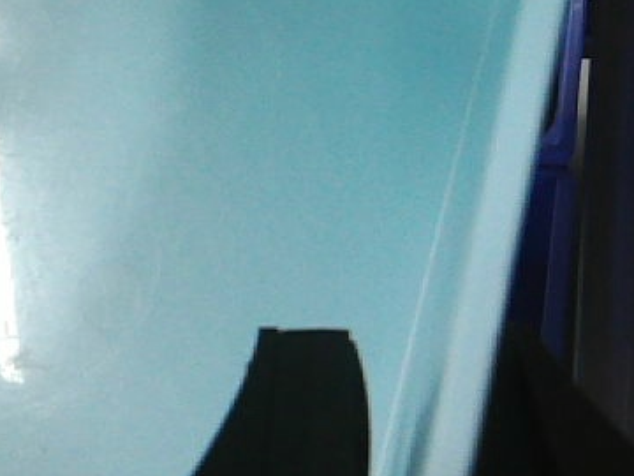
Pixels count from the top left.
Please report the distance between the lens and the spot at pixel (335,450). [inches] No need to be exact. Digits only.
3
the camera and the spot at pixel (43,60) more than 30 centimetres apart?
No.
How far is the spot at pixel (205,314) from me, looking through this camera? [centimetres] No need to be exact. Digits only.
19
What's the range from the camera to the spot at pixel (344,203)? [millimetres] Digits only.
197
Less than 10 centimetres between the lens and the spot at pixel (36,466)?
No.
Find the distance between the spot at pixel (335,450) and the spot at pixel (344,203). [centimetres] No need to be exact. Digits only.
11
